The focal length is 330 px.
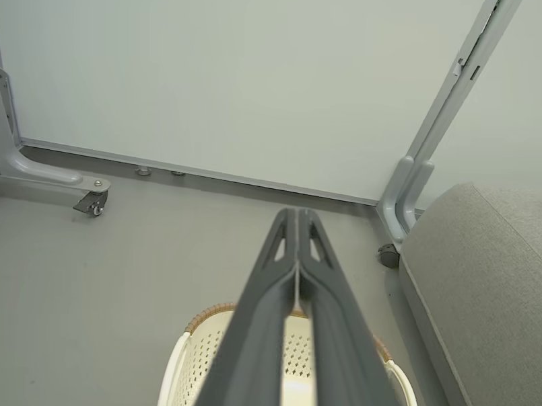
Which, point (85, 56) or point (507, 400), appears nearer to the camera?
point (507, 400)

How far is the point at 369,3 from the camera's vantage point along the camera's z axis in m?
0.65

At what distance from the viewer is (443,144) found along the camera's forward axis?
859mm

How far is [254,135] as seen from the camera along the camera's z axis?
0.82 m

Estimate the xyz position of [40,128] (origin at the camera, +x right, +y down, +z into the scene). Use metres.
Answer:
(-0.531, -0.172, 0.774)

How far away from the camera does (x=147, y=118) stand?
2.546 ft

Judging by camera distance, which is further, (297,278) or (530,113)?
(530,113)

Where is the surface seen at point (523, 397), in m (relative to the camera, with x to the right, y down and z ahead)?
(0.320, 0.248, 0.392)

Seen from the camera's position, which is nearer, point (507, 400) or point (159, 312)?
point (507, 400)

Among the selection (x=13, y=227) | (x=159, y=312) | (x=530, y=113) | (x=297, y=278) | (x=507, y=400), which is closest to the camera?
(x=297, y=278)

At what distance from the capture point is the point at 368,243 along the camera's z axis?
2.998 ft

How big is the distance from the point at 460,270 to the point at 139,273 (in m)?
0.60

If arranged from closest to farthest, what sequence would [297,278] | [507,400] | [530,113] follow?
[297,278]
[507,400]
[530,113]

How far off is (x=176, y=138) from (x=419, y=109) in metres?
0.60

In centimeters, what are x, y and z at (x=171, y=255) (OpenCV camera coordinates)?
(-21.4, 11.3, 72.4)

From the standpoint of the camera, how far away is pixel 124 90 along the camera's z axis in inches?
28.87

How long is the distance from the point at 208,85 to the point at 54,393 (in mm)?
622

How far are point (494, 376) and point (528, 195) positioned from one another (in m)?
0.32

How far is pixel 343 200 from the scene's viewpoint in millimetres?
949

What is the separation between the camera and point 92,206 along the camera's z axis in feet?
2.38

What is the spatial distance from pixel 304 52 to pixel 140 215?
0.53m

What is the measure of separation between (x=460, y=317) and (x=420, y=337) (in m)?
0.21

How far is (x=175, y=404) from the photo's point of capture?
390 millimetres
